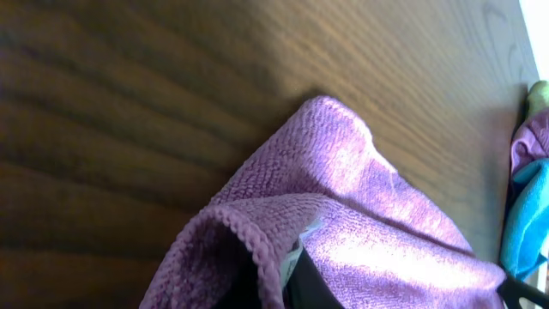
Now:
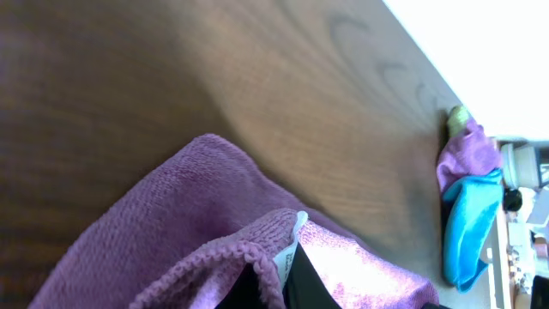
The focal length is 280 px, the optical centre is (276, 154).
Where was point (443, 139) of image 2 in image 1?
[522, 115]
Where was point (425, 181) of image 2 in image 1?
[500, 157]
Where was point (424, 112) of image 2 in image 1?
[511, 81]
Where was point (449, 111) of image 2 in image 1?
[530, 86]
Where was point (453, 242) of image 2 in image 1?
[517, 227]
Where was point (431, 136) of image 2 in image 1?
[511, 110]
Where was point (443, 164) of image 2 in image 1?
[520, 141]
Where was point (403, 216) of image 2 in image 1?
[478, 186]
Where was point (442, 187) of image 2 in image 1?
[513, 166]
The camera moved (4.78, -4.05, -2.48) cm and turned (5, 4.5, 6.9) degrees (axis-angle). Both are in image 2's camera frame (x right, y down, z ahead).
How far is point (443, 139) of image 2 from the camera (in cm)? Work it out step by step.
Match in image 1: (522, 115)
Lens distortion: small
With the camera's turn undone = (522, 115) rotated by (-5, -4.5, -6.9) degrees = (478, 115)
Shift in x = 478 - 443 = 35 px
Pixels from centre = 478 - 276 = 202 px
Depth = (focal length × move right - pixels from centre × move ahead) / shift = (280 × 4.78 - 202 × (-2.48)) / 35 = (1338.4 - (-500.96)) / 35 = 1839.36 / 35 = 52.6 cm
